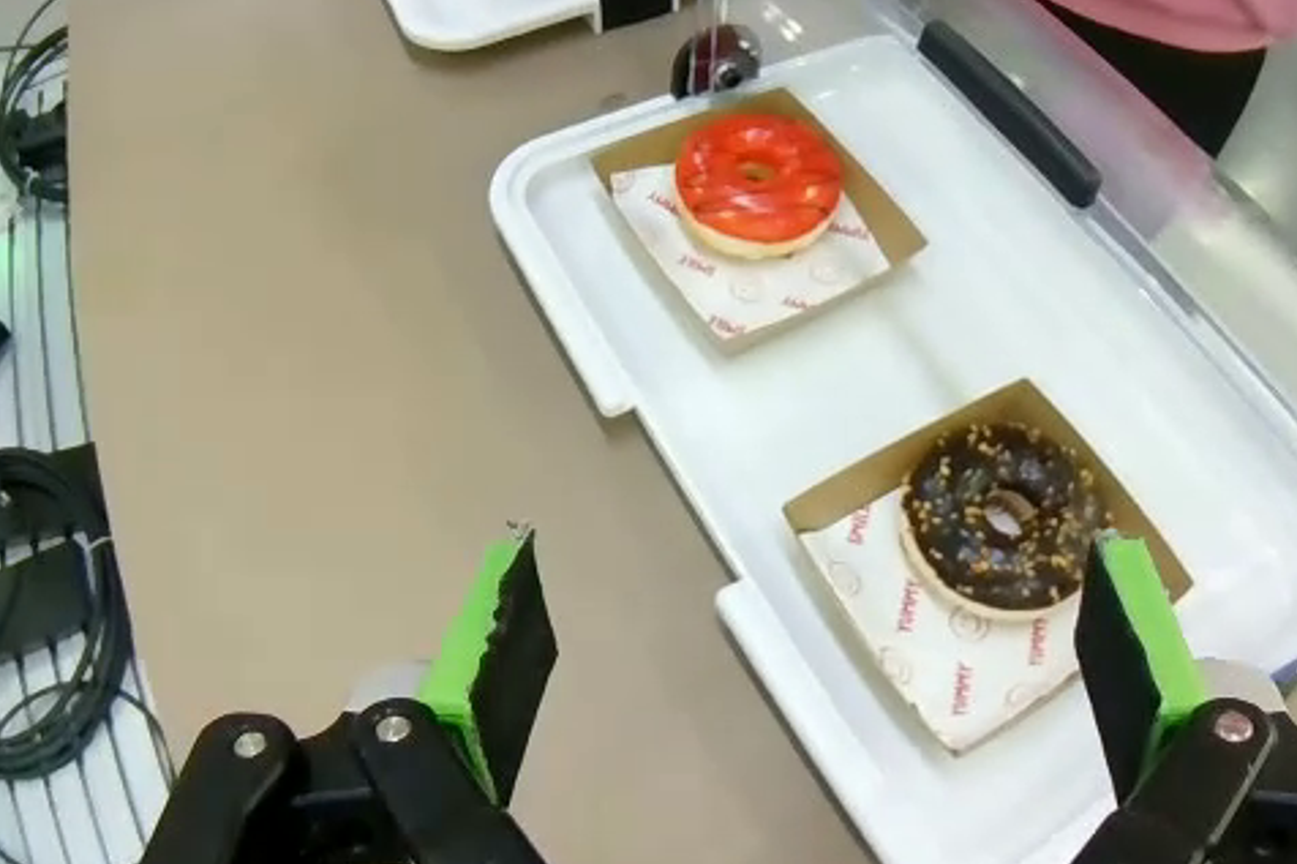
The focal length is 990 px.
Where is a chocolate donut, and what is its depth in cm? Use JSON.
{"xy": [1004, 513], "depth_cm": 43.0}
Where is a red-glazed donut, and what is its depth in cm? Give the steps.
Position in the image: (756, 173)
Endpoints: (677, 186), (840, 186)
Apparent span = 840 - 677 = 163 px
Actual span ≈ 8.7 cm
Depth = focal length × actual span / apparent span = 990 × 8.7 / 163 = 52.8 cm
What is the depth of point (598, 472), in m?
0.452
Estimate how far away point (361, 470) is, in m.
0.436
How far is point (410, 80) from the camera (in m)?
0.602
